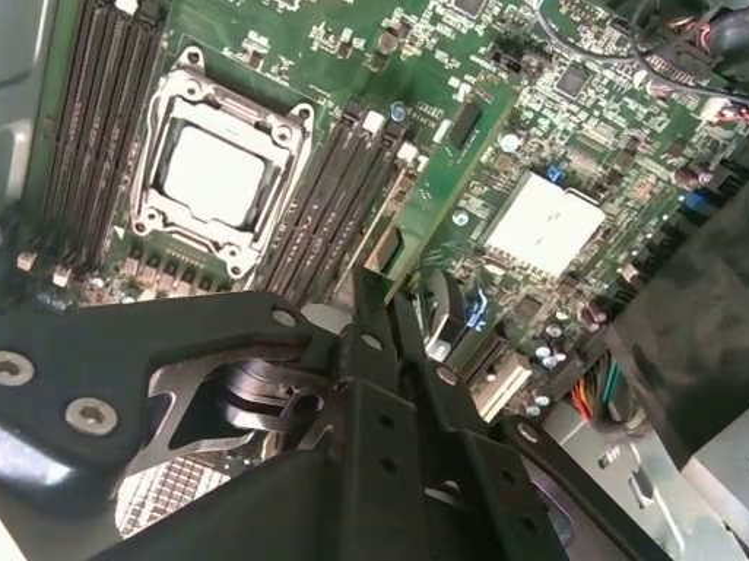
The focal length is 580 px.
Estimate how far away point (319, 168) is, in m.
0.285
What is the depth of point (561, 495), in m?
0.111
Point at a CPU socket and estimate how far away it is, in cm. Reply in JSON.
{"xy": [224, 159], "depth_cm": 28.2}
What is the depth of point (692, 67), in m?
0.246
